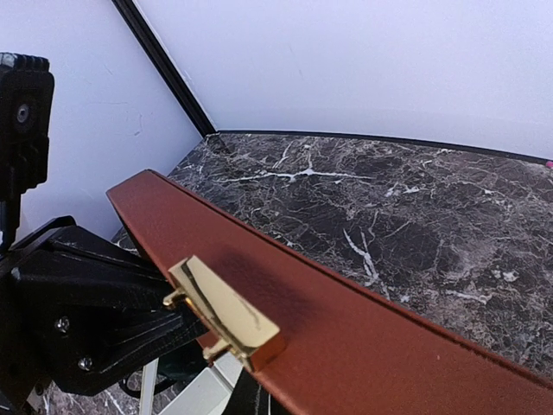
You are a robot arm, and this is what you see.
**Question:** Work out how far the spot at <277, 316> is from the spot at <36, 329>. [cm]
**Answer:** 9.4 centimetres

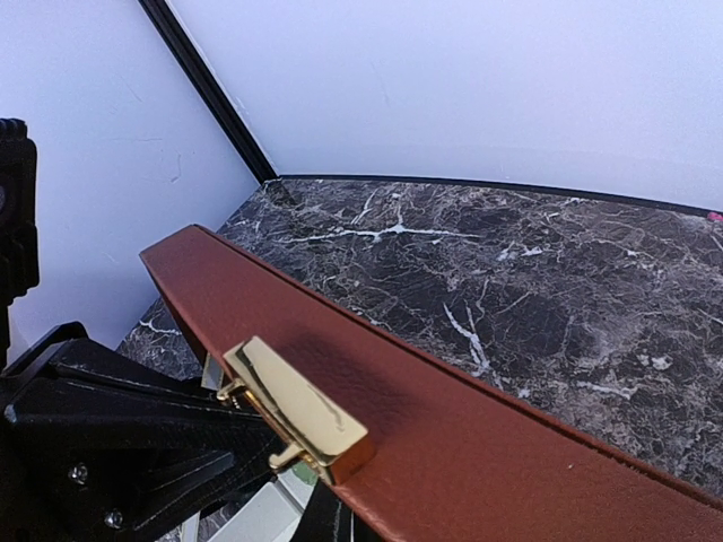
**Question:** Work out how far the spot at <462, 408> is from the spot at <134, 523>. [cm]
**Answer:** 10.9 centimetres

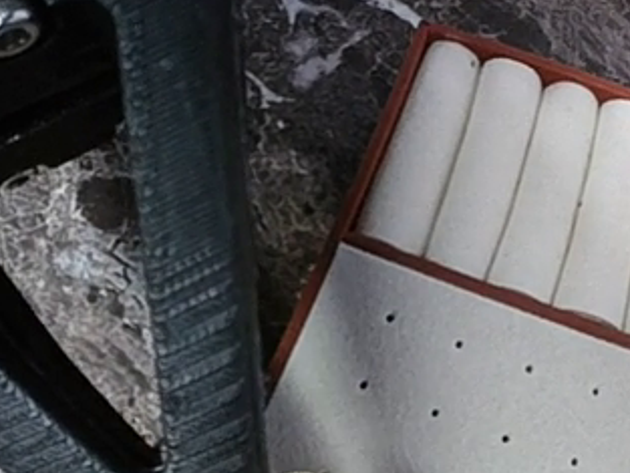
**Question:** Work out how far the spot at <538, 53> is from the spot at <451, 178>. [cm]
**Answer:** 6.4 centimetres

